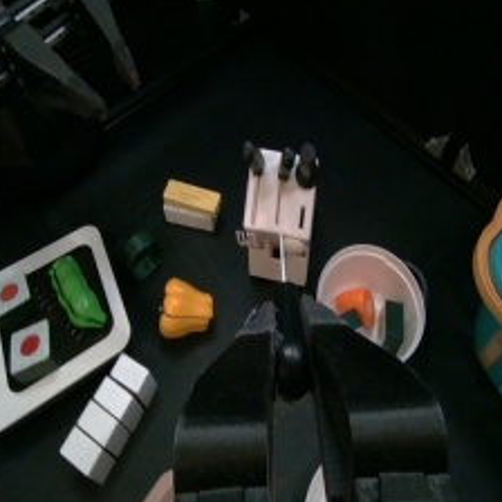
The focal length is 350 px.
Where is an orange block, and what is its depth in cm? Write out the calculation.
Position in the image: (191, 205)
Edge pixels: (161, 198), (218, 213)
Size in the image = sqrt((218 - 161)^2 + (213 - 198)^2) = 59 px
Actual size ≈ 7.8 cm
Distance from the camera = focal length * actual size / size in the image = 350 * 7.8 / 59 = 46.3 cm
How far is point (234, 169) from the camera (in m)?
0.539
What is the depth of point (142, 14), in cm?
73.4
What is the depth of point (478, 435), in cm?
36.0
